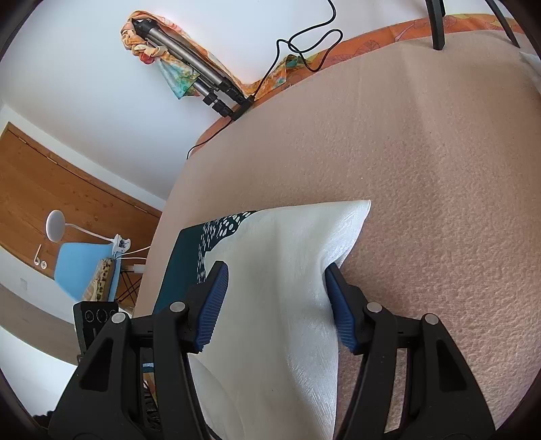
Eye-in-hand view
| the point at (370,303) depth (from camera) | 7.4 cm |
| the point at (98,197) distance from lens | 119.0 cm |
| the point at (95,241) distance to camera | 101.3 cm |
| camera-to-point at (343,282) distance | 8.9 cm |
| depth of the point at (405,265) | 8.8 cm |
| the point at (363,242) range from camera | 11.1 cm |
| viewer distance to the point at (203,45) | 29.0 cm |
